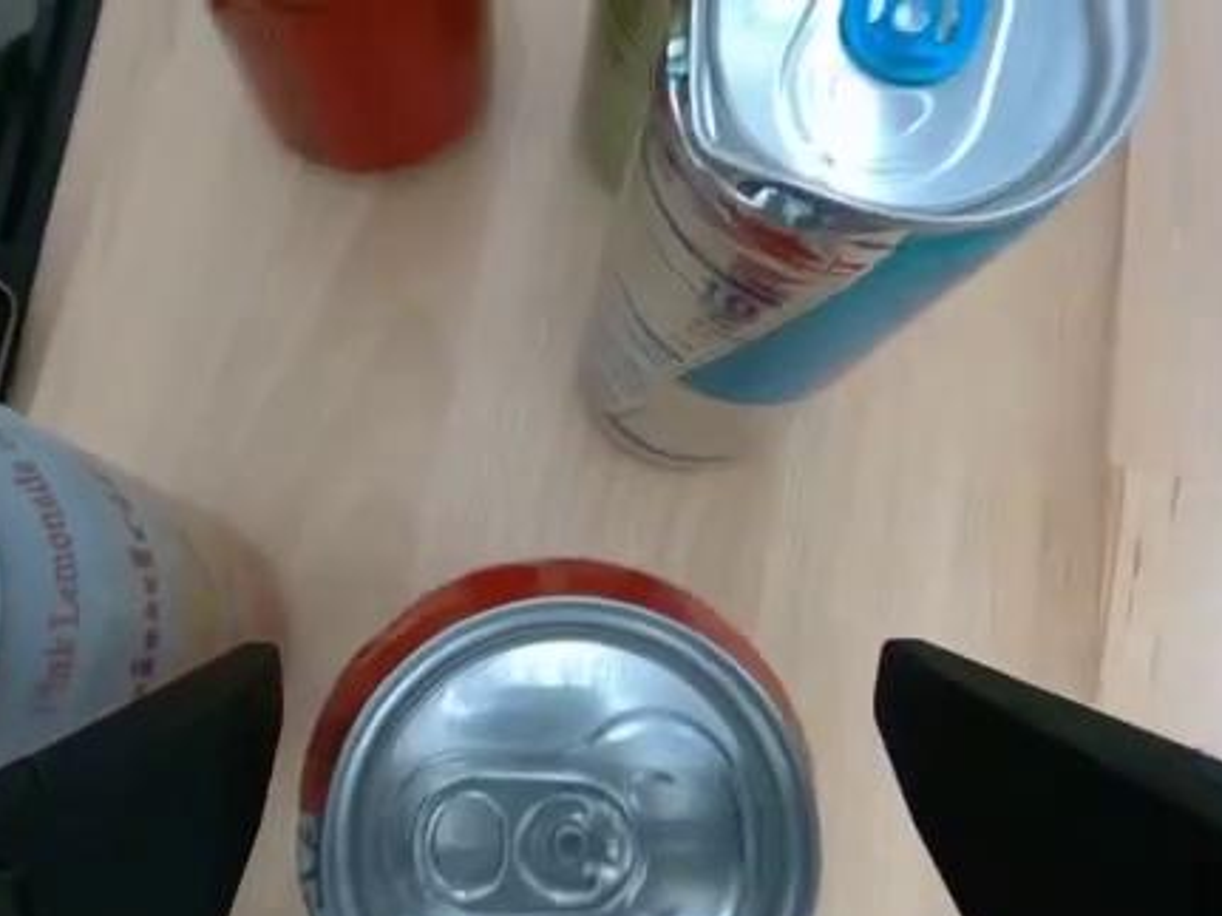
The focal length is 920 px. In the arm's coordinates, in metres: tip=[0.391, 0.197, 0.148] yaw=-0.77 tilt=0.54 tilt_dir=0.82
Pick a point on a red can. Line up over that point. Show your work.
Red can: at (562, 823)
Going straight down, the gripper lands at: (591, 672)
Offset right in the image ≈ -0.004 m
Offset up in the image ≈ -0.016 m
Image right, in the arm's axes = (cos(yaw), sin(yaw)) = (cos(-0.77), sin(-0.77)) = (0.718, -0.696)
Image up, in the arm's axes = (-sin(yaw), cos(yaw)) = (0.696, 0.718)
Move = offset right × image right + offset up × image up = -0.004 × (0.718, -0.696) + (-0.016) × (0.696, 0.718) = (-0.014, -0.009) m
New position = tip + move = (0.391, 0.197) + (-0.014, -0.009) = (0.377, 0.188) m
Distance to move = √((-0.014)² + (-0.009)²) = 0.017 m
Lined up before moving (within 0.02 m)? 0.017 < 0.02, so yes
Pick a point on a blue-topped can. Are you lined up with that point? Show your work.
Blue-topped can: at (869, 171)
Going straight down, the gripper lands at: (591, 672)
Offset right in the image ≈ 0.031 m
Offset up in the image ≈ 0.055 m
Image right, in the arm's axes = (cos(yaw), sin(yaw)) = (cos(-0.77), sin(-0.77)) = (0.718, -0.696)
Image up, in the arm's axes = (-sin(yaw), cos(yaw)) = (0.696, 0.718)
Move = offset right × image right + offset up × image up = 0.031 × (0.718, -0.696) + 0.055 × (0.696, 0.718) = (0.061, 0.018) m
New position = tip + move = (0.391, 0.197) + (0.061, 0.018) = (0.452, 0.215) m
Distance to move = √(0.061² + 0.018²) = 0.064 m
Lined up (within 0.02 m)? 0.064 ≥ 0.02, so no
